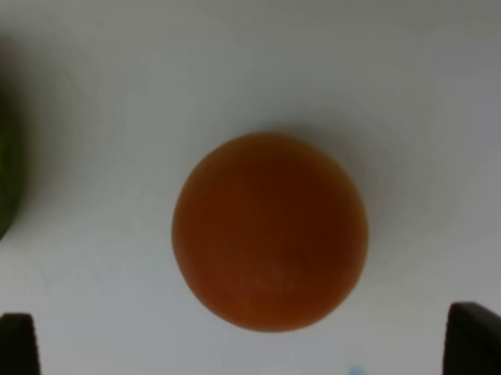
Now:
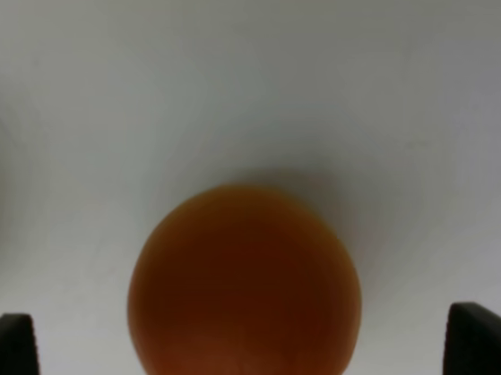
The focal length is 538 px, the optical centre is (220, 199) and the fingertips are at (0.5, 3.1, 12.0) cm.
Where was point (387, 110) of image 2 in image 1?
[394, 80]
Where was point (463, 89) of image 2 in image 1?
[461, 67]
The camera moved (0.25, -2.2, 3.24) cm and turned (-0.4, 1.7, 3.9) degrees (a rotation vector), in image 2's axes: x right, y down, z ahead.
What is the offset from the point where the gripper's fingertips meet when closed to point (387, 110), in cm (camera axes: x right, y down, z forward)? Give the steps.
Same point in image 1: (394, 80)
Lens distortion: small
With the camera's turn undone = (394, 80) rotated by (0.4, -1.7, -3.9) degrees = (368, 66)
Disparity in y = 66 − 110 = -44 px
Pixels from centre = 66 − 199 = -133 px
Depth = (focal length × move down − pixels from centre × move ahead) / disparity = (538 × (-2.2) − (-133) × 3.24) / (-44) = (-1183.6 − (-430.92)) / (-44) = -752.68 / (-44) = 17.1 cm
Right of the camera = (x − centre x) × depth / focal length = (387 − 220) × 17.1 / 538 = 5.3 cm
Down from the camera = (y − centre y) × depth / focal length = (110 − 199) × 17.1 / 538 = -2.8 cm
Offset = (right, down, depth) − fingertips = (5.3, -2.8, 17.1) − (0.5, 3.1, 12.0) = (4.8, -5.9, 5.1) cm
Is that point where the fingertips would close? no
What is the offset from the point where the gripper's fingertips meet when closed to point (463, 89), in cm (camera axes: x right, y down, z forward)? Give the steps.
Same point in image 1: (461, 67)
Lens distortion: small
With the camera's turn undone = (461, 67) rotated by (0.4, -1.7, -3.9) degrees = (433, 49)
Disparity in y = 49 − 89 = -40 px
Pixels from centre = 49 − 199 = -150 px
Depth = (focal length × move down − pixels from centre × move ahead) / disparity = (538 × (-2.2) − (-150) × 3.24) / (-40) = (-1183.6 − (-486)) / (-40) = -697.6 / (-40) = 17.4 cm
Right of the camera = (x − centre x) × depth / focal length = (463 − 220) × 17.4 / 538 = 7.9 cm
Down from the camera = (y − centre y) × depth / focal length = (89 − 199) × 17.4 / 538 = -3.6 cm
Offset = (right, down, depth) − fingertips = (7.9, -3.6, 17.4) − (0.5, 3.1, 12.0) = (7.4, -6.7, 5.4) cm
Is that point where the fingertips would close? no
